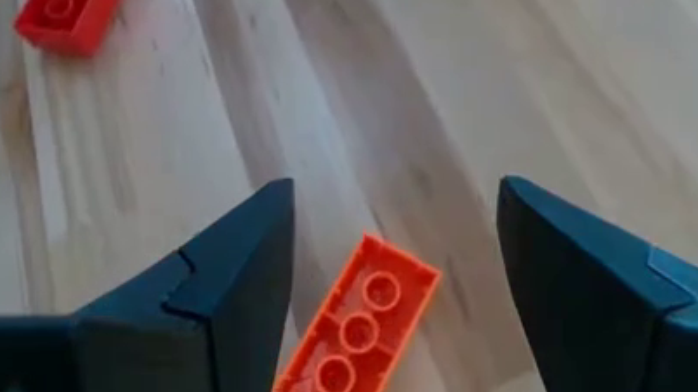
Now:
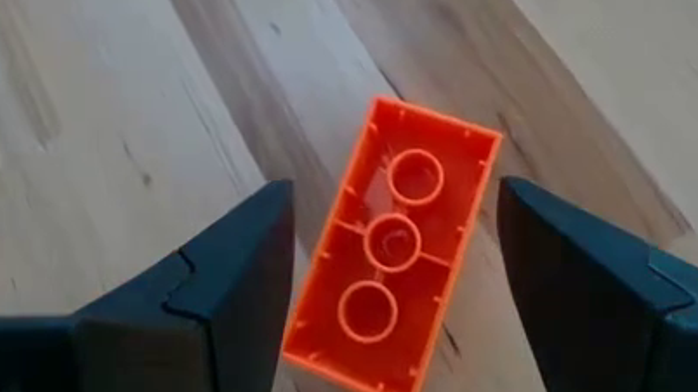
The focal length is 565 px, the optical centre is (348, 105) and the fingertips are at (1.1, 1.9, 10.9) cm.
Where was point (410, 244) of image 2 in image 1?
[370, 335]
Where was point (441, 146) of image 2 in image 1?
[401, 273]
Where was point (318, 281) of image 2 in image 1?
[305, 351]
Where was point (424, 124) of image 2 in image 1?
[392, 256]
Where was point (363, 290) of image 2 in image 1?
[334, 362]
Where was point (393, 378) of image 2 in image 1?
out of view
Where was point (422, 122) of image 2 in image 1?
[391, 255]
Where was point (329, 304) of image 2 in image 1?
[309, 367]
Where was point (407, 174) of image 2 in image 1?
[375, 288]
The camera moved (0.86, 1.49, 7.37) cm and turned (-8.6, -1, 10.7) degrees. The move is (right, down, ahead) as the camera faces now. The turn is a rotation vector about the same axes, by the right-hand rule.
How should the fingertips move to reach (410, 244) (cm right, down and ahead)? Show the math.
In image 1: (370, 335)
Lens distortion: small, but the point shifts too little to triangulate reliably
Estimated depth ≈ 12.9 cm
Right of the camera = (x - centre x) × depth / focal length = (410 - 348) × 12.9 / 565 = 1.4 cm
Down from the camera = (y - centre y) × depth / focal length = (244 - 105) × 12.9 / 565 = 3.2 cm
Offset = (right, down, depth) - fingertips = (1.4, 3.2, 12.9) - (1.1, 1.9, 10.9) = (0.3, 1.3, 2.0) cm
If I closed now, would that point be between the fingertips? no
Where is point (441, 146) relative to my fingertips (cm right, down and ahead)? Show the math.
In image 1: (401, 273)
Lens distortion: small
With the camera's turn undone = (401, 273) rotated by (8.6, 1, -10.7) degrees = (431, 172)
Shift in y = 172 - 146 = 26 px
Pixels from centre = 172 - 105 = 67 px
Depth = (focal length × move down - pixels from centre × move ahead) / shift = (565 × 1.49 - 67 × 7.37) / 26 = (841.85 - 493.79) / 26 = 348.06 / 26 = 13.4 cm
Right of the camera = (x - centre x) × depth / focal length = (441 - 348) × 13.4 / 565 = 2.2 cm
Down from the camera = (y - centre y) × depth / focal length = (146 - 105) × 13.4 / 565 = 1.0 cm
Offset = (right, down, depth) - fingertips = (2.2, 1.0, 13.4) - (1.1, 1.9, 10.9) = (1.1, -0.9, 2.5) cm
If I closed now, would that point be between the fingertips? no
